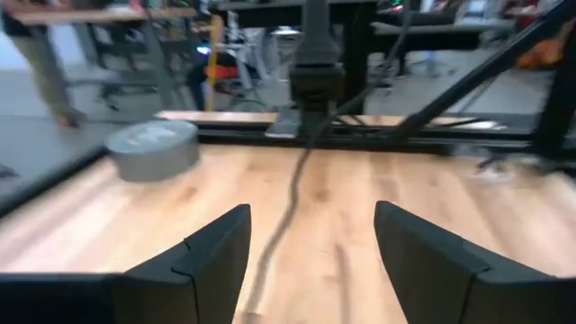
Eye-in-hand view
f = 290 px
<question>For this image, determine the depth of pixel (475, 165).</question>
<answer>The depth is 42.8 cm.</answer>
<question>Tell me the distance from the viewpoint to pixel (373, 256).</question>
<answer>It's roughly 29.5 cm from the lens.</answer>
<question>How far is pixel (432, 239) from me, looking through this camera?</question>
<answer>Looks like 7.3 cm.</answer>
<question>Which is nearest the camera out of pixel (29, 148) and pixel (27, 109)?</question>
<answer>Pixel (29, 148), I think.</answer>
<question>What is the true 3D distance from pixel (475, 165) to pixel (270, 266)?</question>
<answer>~34.0 cm</answer>
